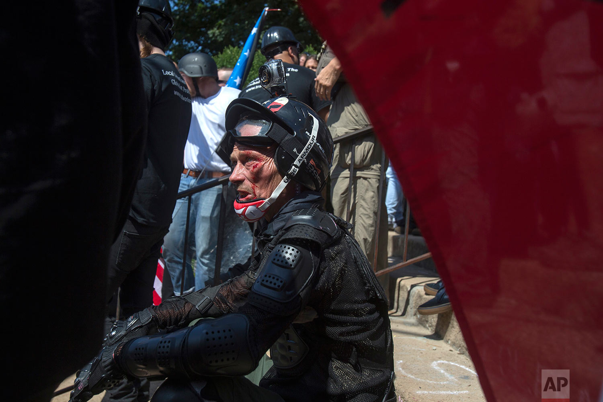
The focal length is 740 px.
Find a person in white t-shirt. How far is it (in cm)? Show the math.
Position in the image: (201, 174)
Edge pixels: (201, 288), (206, 55)
Span in the image = √((206 − 201)² + (288 − 55)²) = 233 px
True span ≈ 129.0 cm
Depth = focal length × true span / span in the image = 740 × 129.0 / 233 = 409.7 cm
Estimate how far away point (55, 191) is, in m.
1.726
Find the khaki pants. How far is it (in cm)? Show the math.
Position in the image: (361, 178)
Edge pixels: (343, 87), (376, 270)
Span in the image = √((376 − 343)² + (270 − 87)²) = 186 px
True span ≈ 97.0 cm
Depth = focal length × true span / span in the image = 740 × 97.0 / 186 = 385.9 cm
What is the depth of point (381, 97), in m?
1.782
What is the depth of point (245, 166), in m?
2.657
